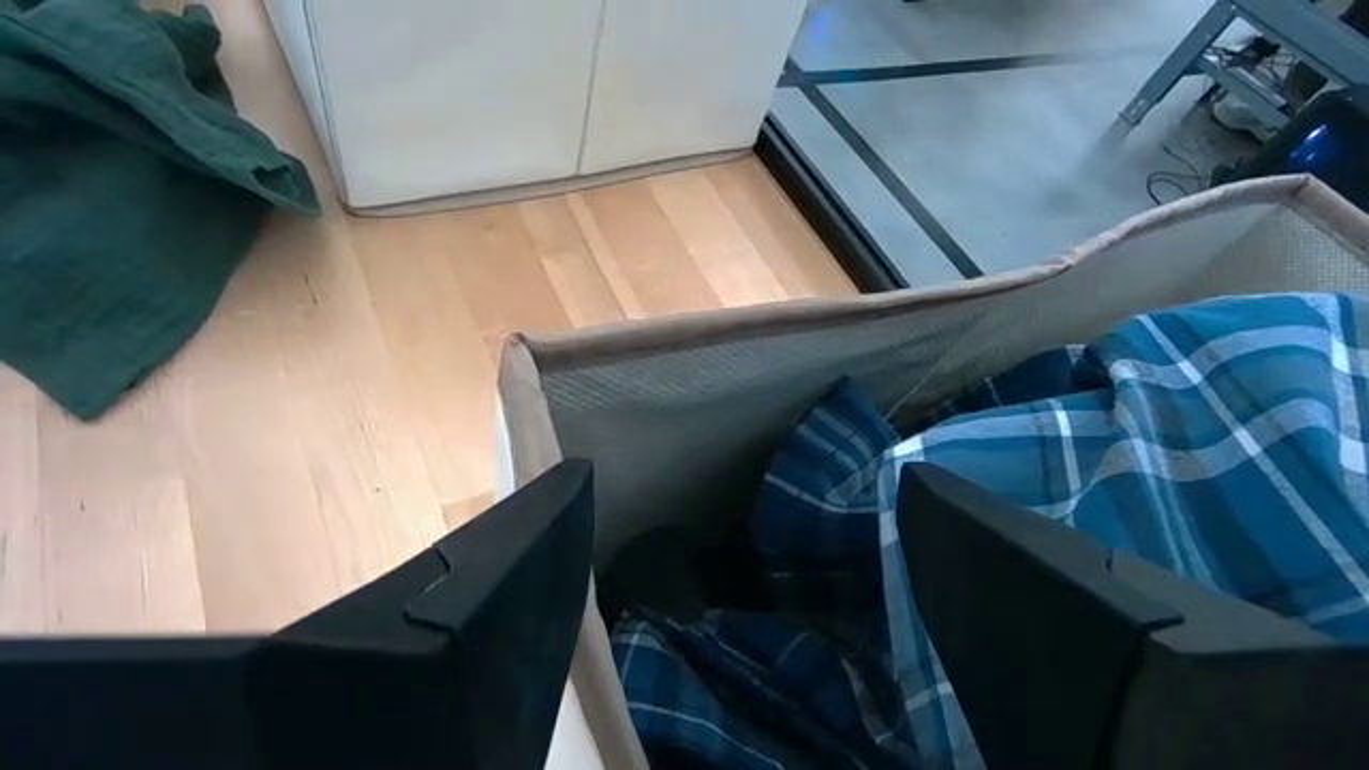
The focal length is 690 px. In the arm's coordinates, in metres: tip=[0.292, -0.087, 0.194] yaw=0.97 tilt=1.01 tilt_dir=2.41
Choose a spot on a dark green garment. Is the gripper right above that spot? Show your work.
Dark green garment: at (144, 180)
Spot straight below the gripper: (597, 736)
Gap right in the picture ≈ -0.256 m
Gap up in the picture ≈ 0.242 m
Picture right, in the arm's axes = (cos(yaw), sin(yaw)) = (cos(0.97), sin(0.97)) = (0.565, 0.825)
Picture up, in the arm's axes = (-sin(yaw), cos(yaw)) = (-0.825, 0.565)
Move = gap right × picture right + gap up × picture up = -0.256 × (0.565, 0.825) + 0.242 × (-0.825, 0.565) = (-0.344, -0.074) m
Goal = tip + move = (0.292, -0.087) + (-0.344, -0.074) = (-0.052, -0.161) m
Distance to move = √((-0.344)² + (-0.074)²) = 0.352 m
Lined up (within 0.02 m)? 0.352 ≥ 0.02, so no
